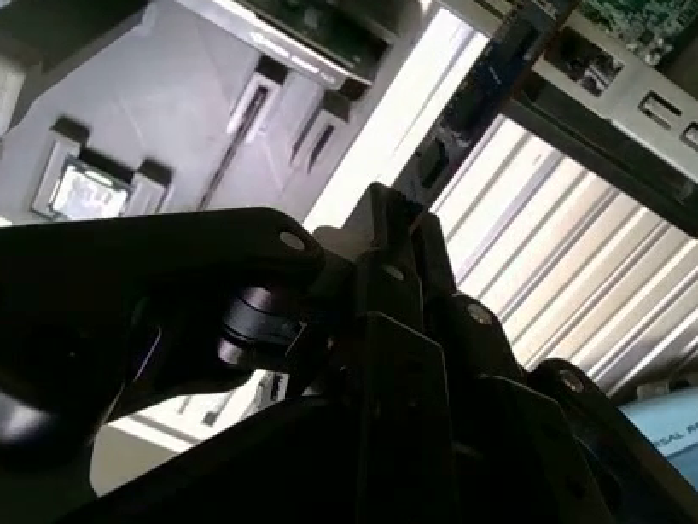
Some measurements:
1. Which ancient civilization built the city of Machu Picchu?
The Inca civilization
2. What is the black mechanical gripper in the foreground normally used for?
Grasping and holding objects
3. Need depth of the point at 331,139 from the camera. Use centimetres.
33.1 centimeters
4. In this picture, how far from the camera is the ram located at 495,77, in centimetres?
14.2 centimeters
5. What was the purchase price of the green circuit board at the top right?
The photo does not show its price.
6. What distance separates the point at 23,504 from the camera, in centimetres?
6.6 centimeters
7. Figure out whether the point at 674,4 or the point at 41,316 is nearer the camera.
the point at 41,316
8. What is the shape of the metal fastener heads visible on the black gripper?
The metal fastener heads are round.
